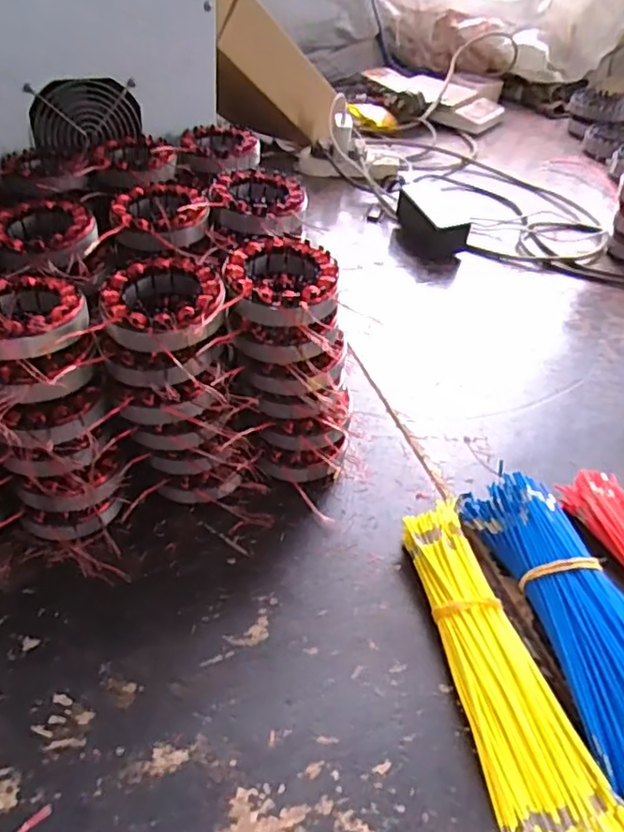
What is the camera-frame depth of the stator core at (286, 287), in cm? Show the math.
Opposite edges: (221, 273), (338, 273)
True size across the view ≈ 8.8 cm
Apparent size = 338 - 221 = 117 px
Focal length ≈ 630 px
Depth = focal length · true size / apparent size = 630 · 8.8 / 117 = 47.4 cm
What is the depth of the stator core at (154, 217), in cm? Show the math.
Opposite edges: (110, 215), (209, 215)
True size across the view ≈ 8.8 cm
Apparent size = 209 - 110 = 99 px
Depth = focal length · true size / apparent size = 630 · 8.8 / 99 = 56.0 cm
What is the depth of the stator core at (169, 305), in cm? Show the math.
Opposite edges: (99, 306), (224, 306)
True size across the view ≈ 9.1 cm
Apparent size = 224 - 99 = 125 px
Depth = focal length · true size / apparent size = 630 · 9.1 / 125 = 45.9 cm
